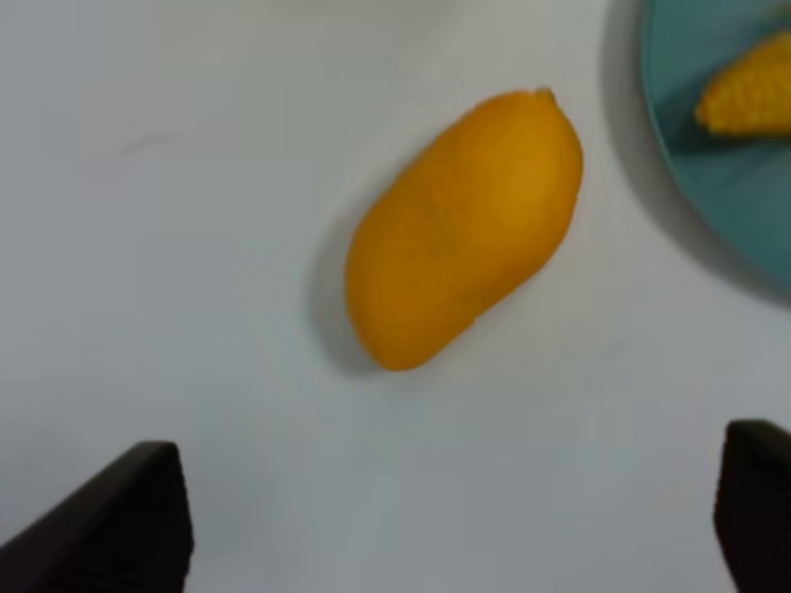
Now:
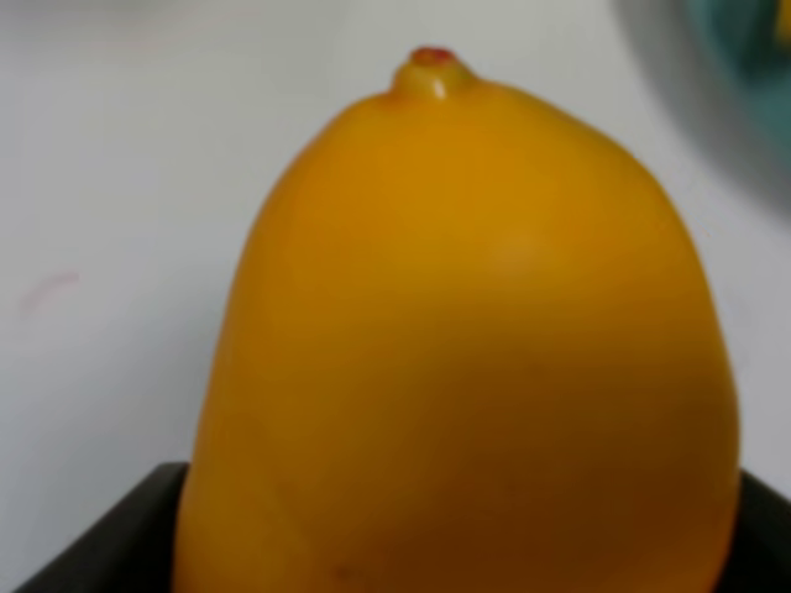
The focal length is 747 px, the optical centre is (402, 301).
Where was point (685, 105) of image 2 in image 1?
[632, 120]
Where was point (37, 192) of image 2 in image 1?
[119, 80]
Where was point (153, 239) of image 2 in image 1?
[203, 137]
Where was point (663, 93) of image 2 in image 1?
[618, 107]
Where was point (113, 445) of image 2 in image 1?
[117, 304]
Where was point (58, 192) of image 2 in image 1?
[137, 83]
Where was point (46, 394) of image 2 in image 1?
[72, 250]
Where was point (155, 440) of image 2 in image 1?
[154, 307]
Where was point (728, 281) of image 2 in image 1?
[639, 260]
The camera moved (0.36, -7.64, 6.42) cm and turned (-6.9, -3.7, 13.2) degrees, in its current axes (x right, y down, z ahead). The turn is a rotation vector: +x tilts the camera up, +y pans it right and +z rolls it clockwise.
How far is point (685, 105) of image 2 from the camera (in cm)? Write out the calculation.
Match in image 1: (632, 120)
Lens distortion: small
Corrected for the turn = (632, 120) rotated by (6.9, 3.7, -13.2) degrees = (635, -40)
Shift in y = -40 − 105 = -145 px
Pixels from centre = -40 − 301 = -341 px
Depth = (focal length × move down − pixels from centre × move ahead) / shift = (747 × (-7.64) − (-341) × 6.42) / (-145) = (-5707.08 − (-2189.22)) / (-145) = -3517.86 / (-145) = 24.3 cm
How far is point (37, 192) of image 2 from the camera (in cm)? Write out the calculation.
Match in image 1: (119, 80)
Lens distortion: small
Corrected for the turn = (119, 80) rotated by (6.9, 3.7, -13.2) degrees = (109, 53)
Shift in y = 53 − 192 = -139 px
Pixels from centre = 53 − 301 = -248 px
Depth = (focal length × move down − pixels from centre × move ahead) / shift = (747 × (-7.64) − (-248) × 6.42) / (-139) = (-5707.08 − (-1592.16)) / (-139) = -4114.92 / (-139) = 29.6 cm
